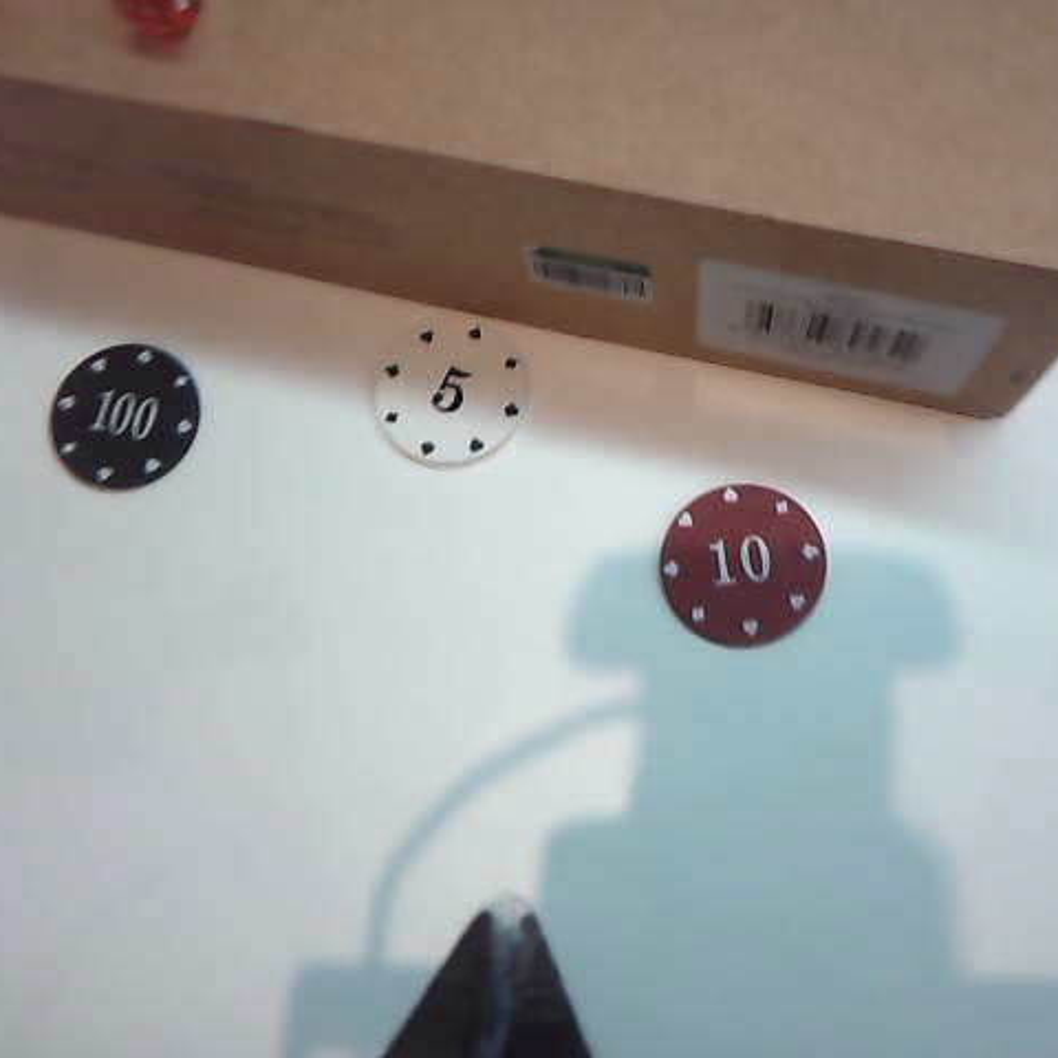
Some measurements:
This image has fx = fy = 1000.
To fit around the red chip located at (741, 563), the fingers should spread 4.0 centimetres.
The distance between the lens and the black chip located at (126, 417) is 25.5 centimetres.
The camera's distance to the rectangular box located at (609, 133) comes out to 18.8 centimetres.
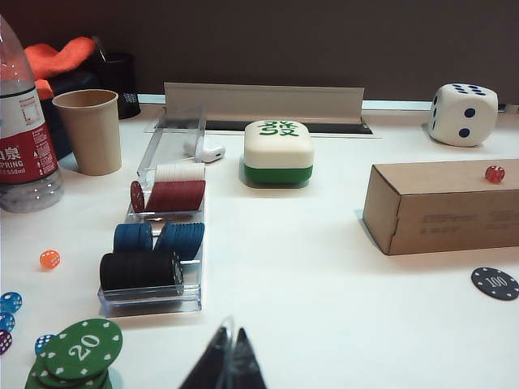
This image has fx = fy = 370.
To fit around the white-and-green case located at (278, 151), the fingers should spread 8.4 centimetres.
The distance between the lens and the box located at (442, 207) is 33.5 centimetres.
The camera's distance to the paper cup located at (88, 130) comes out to 44.0 centimetres.
